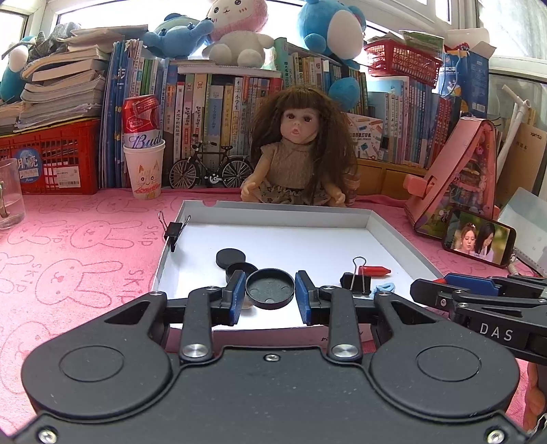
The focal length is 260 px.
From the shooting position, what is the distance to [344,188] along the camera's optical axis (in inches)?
18.47

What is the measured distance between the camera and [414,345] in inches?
2.19

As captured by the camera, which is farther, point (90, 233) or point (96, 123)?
point (96, 123)

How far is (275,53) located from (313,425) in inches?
23.10

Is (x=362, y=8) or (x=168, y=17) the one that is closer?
(x=168, y=17)

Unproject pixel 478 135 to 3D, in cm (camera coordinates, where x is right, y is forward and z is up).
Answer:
(35.9, 31.9, 14.0)

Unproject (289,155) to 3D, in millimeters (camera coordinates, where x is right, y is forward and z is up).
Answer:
(29, 431, 103)

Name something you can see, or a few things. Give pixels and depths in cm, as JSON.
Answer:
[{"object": "black lid", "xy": [270, 288], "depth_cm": 15.7}]

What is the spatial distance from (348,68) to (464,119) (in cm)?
28.2

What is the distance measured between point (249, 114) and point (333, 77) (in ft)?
0.717

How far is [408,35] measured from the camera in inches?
15.81

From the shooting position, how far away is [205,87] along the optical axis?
0.443m

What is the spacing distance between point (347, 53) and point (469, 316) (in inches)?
24.14

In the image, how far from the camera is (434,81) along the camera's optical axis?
20.89 inches

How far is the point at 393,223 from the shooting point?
0.459 metres

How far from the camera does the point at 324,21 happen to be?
431 mm

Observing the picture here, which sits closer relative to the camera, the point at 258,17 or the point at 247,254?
the point at 247,254

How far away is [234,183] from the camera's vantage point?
0.500 meters
